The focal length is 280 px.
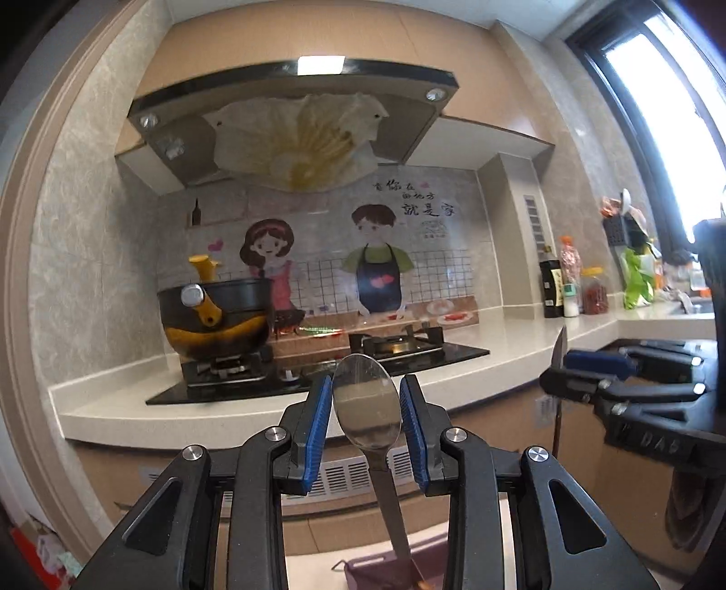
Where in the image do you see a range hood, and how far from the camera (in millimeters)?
[290,118], 607 millimeters

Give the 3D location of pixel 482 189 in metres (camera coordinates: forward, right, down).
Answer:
(1.088, 0.528, -0.521)

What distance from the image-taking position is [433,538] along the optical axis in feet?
1.006

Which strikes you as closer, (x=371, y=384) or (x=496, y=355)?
(x=371, y=384)

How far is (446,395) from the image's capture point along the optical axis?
0.402 m

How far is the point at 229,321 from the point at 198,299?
0.205 meters

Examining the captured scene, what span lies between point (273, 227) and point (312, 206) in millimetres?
160

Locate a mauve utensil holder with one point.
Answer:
(390, 573)

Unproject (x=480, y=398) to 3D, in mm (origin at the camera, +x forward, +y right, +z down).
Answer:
(415, 192, 151)

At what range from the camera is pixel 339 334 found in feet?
3.132

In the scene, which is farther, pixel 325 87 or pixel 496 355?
pixel 325 87

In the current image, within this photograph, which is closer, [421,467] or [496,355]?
[421,467]

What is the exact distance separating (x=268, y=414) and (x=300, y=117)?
70.6 cm

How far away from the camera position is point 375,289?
0.992 m

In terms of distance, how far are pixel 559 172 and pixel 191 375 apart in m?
1.396

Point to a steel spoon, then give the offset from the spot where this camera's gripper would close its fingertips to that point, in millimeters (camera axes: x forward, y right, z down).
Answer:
(367, 399), offset (-12, 2, 6)

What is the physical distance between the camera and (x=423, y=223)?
1036mm

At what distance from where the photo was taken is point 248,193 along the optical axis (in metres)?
0.909

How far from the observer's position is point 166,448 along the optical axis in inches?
12.20

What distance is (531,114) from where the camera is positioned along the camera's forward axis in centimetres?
77.1
